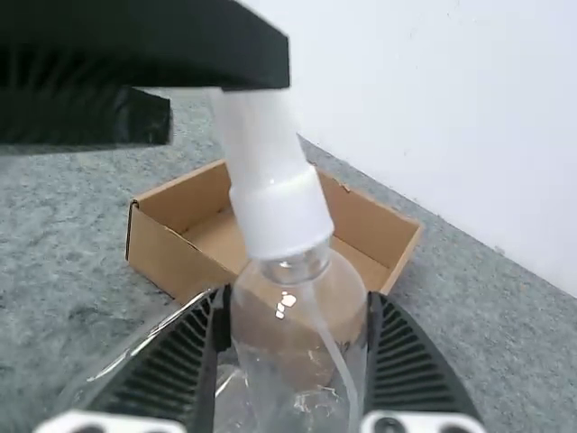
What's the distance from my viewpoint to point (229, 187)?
33.6 cm.

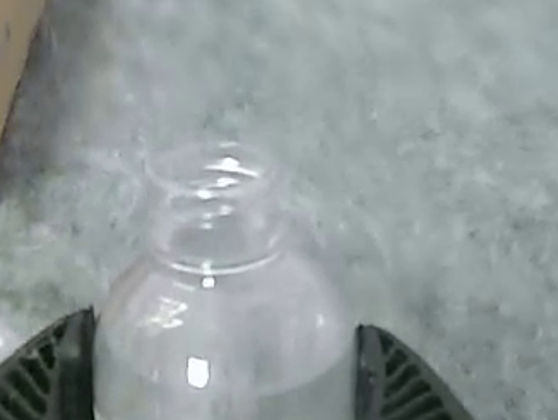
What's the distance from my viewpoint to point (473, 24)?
30.6 cm.

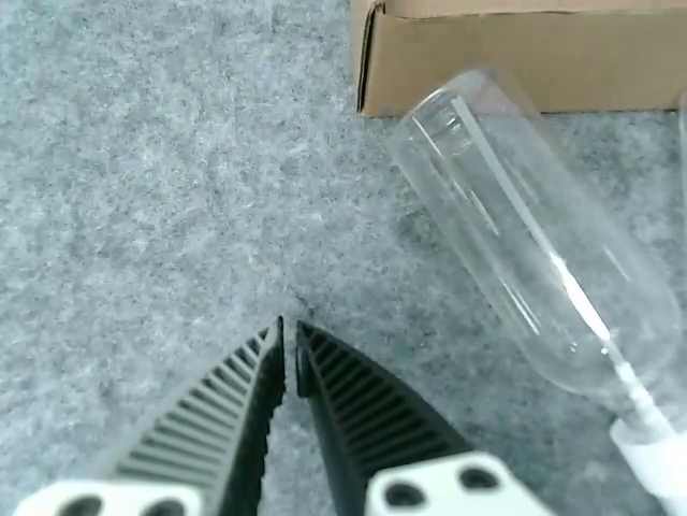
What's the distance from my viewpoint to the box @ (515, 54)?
14.0 cm.

